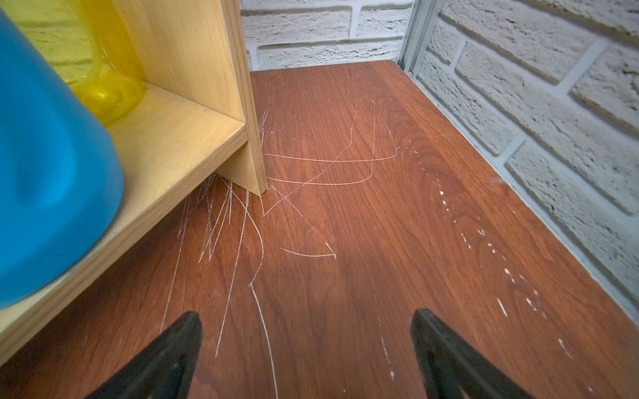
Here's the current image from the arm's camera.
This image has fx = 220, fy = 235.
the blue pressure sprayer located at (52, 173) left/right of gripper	Left.
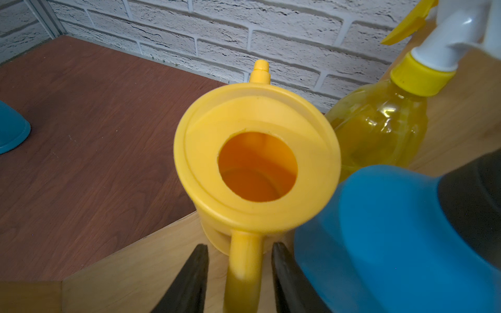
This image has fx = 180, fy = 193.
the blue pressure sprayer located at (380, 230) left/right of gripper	Right.
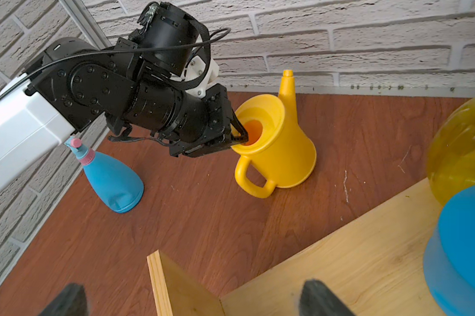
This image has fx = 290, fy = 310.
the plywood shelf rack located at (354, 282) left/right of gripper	Right.
